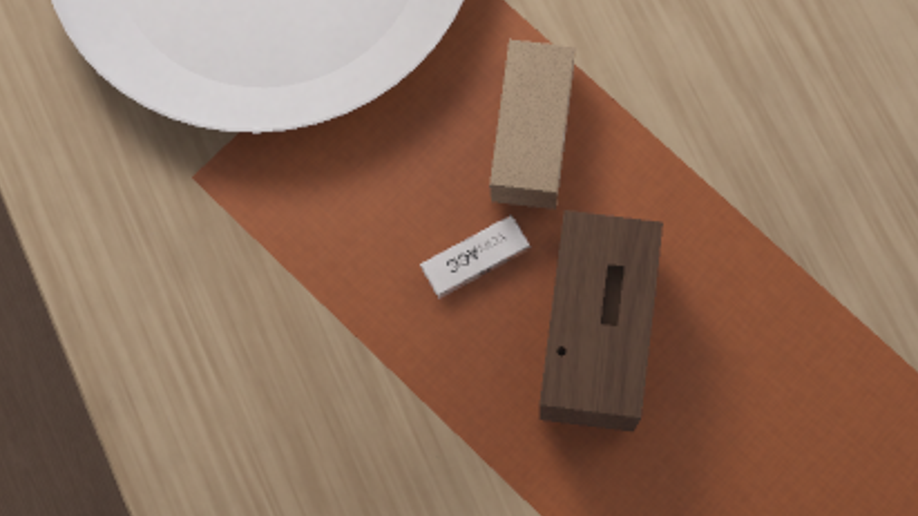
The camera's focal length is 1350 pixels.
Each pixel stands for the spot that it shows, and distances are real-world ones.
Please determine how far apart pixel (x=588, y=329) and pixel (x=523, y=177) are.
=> 10.2 centimeters.
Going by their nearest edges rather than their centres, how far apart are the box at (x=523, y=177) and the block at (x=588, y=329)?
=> 1.7 centimeters.
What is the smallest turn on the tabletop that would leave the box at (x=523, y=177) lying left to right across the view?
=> 82 degrees.
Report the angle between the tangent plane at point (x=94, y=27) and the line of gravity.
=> 58 degrees.
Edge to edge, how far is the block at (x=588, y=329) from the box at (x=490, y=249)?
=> 1.8 centimeters.
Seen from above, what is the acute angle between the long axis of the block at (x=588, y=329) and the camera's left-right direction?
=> 82 degrees.
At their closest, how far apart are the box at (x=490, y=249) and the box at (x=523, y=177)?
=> 0.9 centimeters.
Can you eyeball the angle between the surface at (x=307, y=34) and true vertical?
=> 90 degrees.
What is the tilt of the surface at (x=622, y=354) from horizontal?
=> 0 degrees.
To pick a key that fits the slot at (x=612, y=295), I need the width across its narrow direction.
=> 0.9 centimeters.
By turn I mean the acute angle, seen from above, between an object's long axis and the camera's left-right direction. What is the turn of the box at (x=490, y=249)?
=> 28 degrees.
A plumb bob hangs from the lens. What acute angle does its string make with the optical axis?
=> 15 degrees.
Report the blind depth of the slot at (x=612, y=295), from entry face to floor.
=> 0.8 centimeters.
